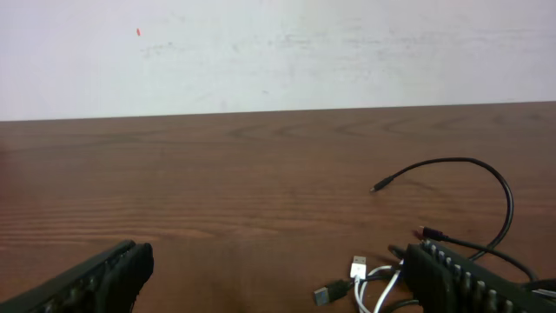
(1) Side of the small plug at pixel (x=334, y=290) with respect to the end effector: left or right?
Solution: Right.
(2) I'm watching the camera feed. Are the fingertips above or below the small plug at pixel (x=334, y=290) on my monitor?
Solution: Above.
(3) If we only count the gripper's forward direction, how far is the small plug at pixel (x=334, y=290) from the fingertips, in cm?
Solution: Roughly 10.0cm.
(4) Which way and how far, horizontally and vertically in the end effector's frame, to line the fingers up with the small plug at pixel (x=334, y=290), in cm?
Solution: Right 4.9cm, down 14.3cm.
